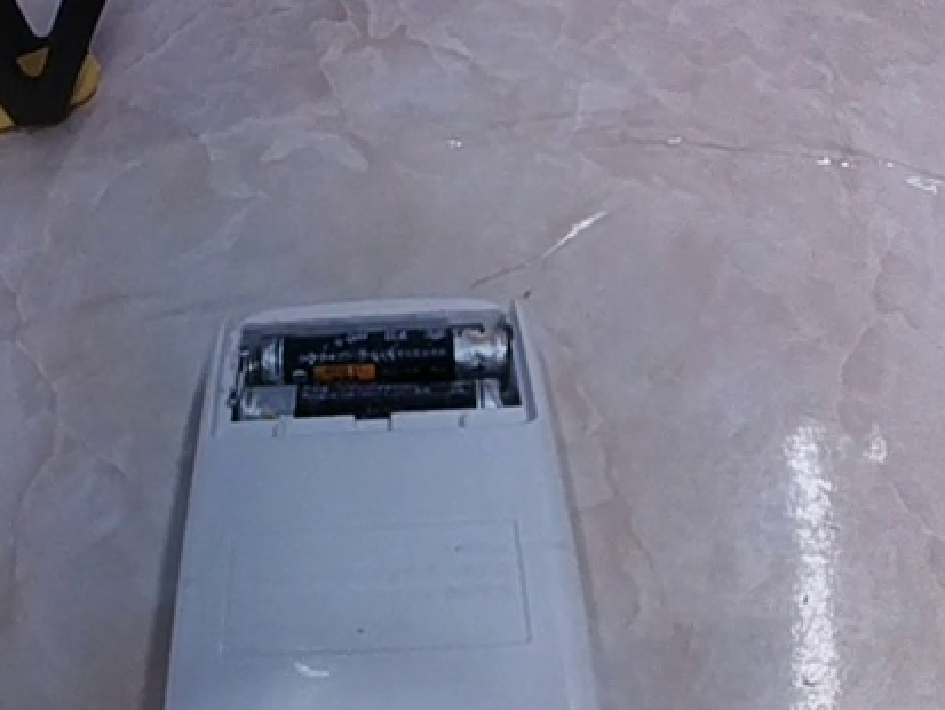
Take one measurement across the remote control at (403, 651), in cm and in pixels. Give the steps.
True size ≈ 5.3 cm
Opposite edges: (170, 651), (591, 651)
Size in the image = 591 - 170 = 421 px
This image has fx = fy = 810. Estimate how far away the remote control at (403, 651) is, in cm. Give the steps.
Depth = focal length · true size / size in the image = 810 · 5.3 / 421 = 10.2 cm
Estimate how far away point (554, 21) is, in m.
0.20
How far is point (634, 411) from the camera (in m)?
0.14
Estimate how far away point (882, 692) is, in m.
0.11
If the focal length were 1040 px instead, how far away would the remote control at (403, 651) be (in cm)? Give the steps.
Depth = focal length · true size / size in the image = 1040 · 5.3 / 421 = 13.1 cm
